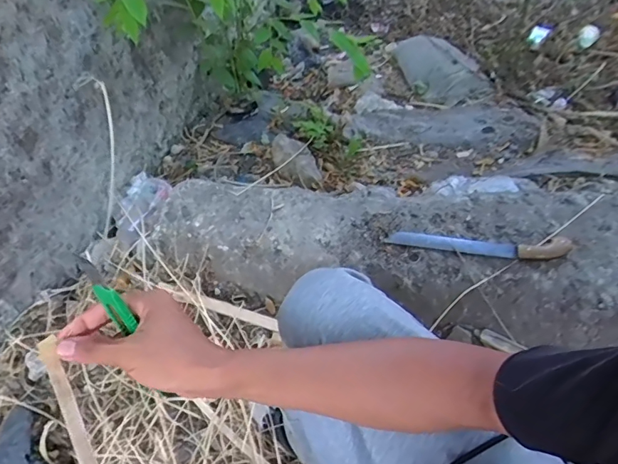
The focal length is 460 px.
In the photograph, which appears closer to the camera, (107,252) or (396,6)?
(107,252)

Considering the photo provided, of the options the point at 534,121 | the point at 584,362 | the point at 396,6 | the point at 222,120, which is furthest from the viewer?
the point at 396,6

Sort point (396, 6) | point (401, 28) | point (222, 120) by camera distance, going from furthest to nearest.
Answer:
point (396, 6) → point (401, 28) → point (222, 120)

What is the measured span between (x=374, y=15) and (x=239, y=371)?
229.0cm

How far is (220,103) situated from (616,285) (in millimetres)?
1262

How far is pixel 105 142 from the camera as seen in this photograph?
1.05m

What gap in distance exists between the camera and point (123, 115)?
3.660 ft

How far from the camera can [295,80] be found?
1739 millimetres

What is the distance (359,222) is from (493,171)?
1.628 feet

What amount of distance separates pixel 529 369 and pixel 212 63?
1.40 m

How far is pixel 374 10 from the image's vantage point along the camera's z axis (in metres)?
2.34

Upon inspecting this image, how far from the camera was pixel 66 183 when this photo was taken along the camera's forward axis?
0.95 meters

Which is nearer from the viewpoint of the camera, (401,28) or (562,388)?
(562,388)

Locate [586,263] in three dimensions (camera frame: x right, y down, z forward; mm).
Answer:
(498, 57, 834)

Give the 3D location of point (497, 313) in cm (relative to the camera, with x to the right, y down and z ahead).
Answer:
(33.9, 14.7, 83.6)

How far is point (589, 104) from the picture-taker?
154.3cm

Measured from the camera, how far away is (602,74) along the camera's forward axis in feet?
5.31

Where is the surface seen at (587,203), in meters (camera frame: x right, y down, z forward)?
(0.560, -0.058, 0.933)

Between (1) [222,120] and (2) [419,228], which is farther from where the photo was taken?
(1) [222,120]

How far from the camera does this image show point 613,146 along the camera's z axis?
126.9 centimetres

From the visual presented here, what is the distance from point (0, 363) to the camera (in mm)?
816

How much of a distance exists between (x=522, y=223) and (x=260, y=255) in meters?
0.51

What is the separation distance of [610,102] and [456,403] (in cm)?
157.6
